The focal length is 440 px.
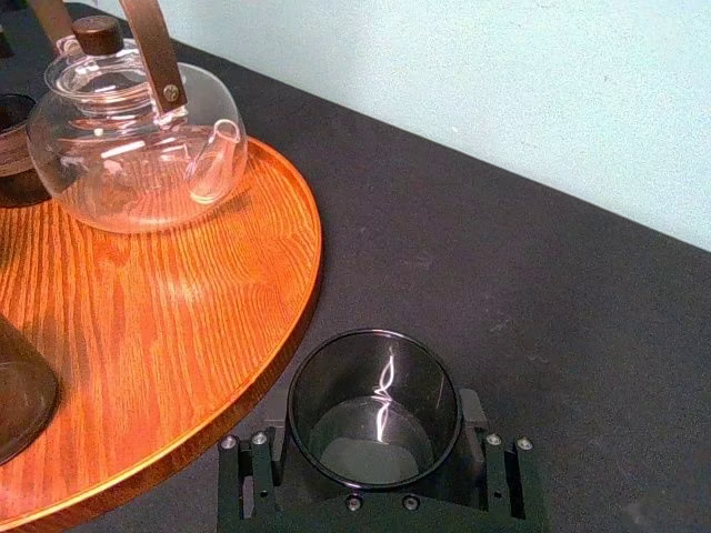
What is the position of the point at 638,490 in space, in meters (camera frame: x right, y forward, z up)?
(0.126, 0.195, -0.098)

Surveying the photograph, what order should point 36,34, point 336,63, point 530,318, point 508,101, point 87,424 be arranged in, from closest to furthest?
1. point 87,424
2. point 530,318
3. point 508,101
4. point 336,63
5. point 36,34

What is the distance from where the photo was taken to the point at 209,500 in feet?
0.64

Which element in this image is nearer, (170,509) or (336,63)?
(170,509)

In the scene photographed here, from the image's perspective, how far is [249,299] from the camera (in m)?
0.27

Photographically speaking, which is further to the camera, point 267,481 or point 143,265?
point 143,265

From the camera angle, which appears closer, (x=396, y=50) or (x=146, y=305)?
(x=146, y=305)

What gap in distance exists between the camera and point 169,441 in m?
0.19

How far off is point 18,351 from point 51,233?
14.7 cm

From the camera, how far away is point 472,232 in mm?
312

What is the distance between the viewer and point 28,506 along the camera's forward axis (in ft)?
0.62

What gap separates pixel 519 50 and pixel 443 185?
0.11m

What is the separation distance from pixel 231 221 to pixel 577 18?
26.4 centimetres

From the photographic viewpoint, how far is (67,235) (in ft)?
1.02

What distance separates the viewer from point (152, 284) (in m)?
0.28

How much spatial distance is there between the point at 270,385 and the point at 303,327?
0.04 meters

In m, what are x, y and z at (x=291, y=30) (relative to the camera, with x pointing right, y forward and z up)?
(-0.067, 0.437, 0.244)

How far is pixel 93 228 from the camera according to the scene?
30.0 cm

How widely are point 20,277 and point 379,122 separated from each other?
31.3cm

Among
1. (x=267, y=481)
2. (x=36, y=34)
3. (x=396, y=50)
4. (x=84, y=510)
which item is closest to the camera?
(x=267, y=481)

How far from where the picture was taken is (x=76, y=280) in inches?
11.09

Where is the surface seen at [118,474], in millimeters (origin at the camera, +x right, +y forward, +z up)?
(-101, 182, -85)

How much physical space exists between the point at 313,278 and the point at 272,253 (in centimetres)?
4.4
